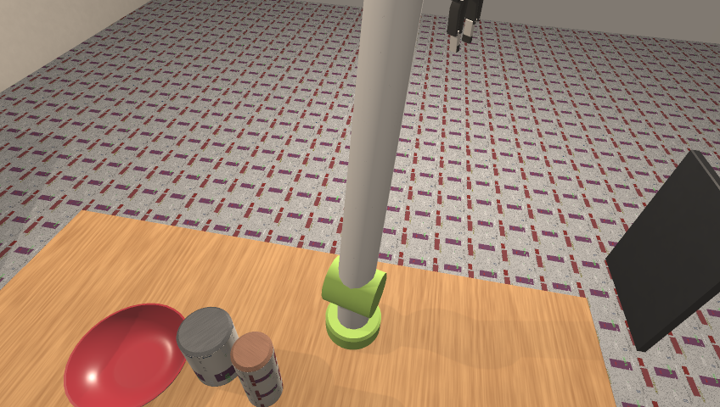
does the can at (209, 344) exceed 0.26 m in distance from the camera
Yes
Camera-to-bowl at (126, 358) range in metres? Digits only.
0.601
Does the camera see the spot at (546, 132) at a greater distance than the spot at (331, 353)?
Yes
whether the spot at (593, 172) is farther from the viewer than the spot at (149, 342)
Yes
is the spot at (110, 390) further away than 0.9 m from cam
No
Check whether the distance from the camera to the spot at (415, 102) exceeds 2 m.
Yes
